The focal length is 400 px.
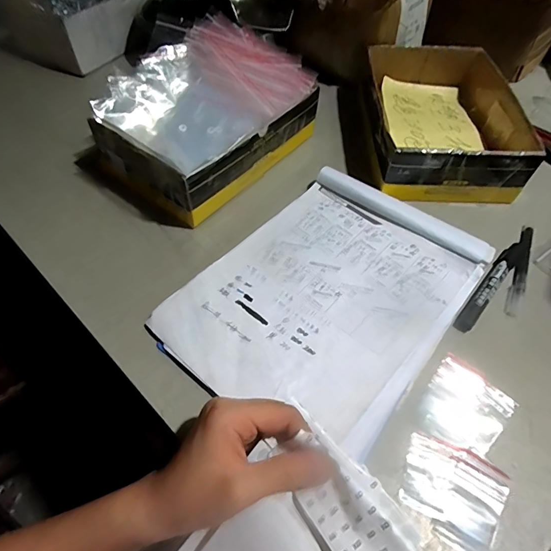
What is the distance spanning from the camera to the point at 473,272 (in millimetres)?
432

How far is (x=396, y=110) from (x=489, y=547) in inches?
20.67

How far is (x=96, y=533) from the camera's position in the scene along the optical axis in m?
0.271

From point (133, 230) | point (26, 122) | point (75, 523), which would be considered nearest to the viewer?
point (75, 523)

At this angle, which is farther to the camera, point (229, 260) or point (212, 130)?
point (212, 130)

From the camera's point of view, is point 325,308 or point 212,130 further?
point 212,130

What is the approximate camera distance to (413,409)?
1.174 ft

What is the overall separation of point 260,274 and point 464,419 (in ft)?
0.762

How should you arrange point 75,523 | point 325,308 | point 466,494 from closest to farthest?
point 75,523, point 466,494, point 325,308

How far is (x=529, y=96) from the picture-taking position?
0.660m

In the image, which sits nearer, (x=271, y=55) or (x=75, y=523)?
(x=75, y=523)

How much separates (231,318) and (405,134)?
0.356 meters

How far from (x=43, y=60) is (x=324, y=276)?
575 millimetres

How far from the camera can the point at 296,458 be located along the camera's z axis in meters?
0.271

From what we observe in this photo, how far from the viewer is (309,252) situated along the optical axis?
0.450 metres

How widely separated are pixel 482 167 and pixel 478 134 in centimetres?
11.7

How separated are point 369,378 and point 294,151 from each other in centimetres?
33.5

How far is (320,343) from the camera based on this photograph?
38.6 cm

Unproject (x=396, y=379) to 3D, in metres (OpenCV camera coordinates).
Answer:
(0.110, 0.095, 0.369)

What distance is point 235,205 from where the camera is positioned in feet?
1.609

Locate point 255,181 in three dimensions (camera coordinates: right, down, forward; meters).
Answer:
(-0.027, -0.122, 0.514)

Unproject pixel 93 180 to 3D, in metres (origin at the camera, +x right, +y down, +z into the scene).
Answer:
(-0.241, -0.126, 0.514)

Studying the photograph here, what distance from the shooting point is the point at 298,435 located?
0.275 m
